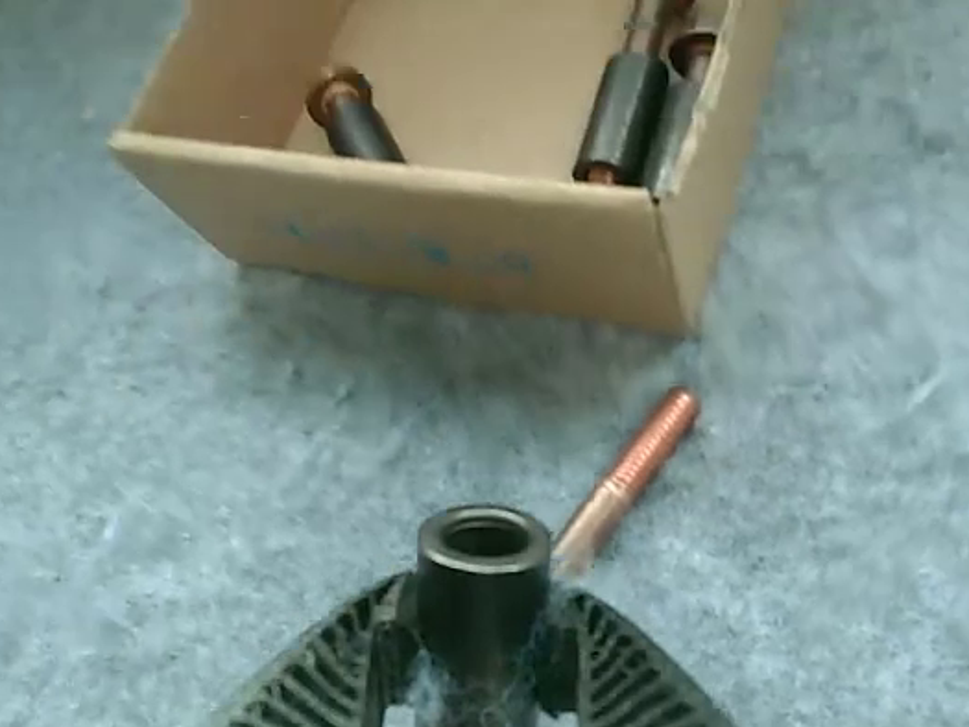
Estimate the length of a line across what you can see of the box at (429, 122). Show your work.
Actual span ≈ 16.2 cm
Edge pixels: (150, 80), (740, 169)
Span in pixels = √((740 − 150)² + (169 − 80)²) = 597 px
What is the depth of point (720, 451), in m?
0.195
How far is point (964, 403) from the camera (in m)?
0.180
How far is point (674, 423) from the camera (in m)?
0.195
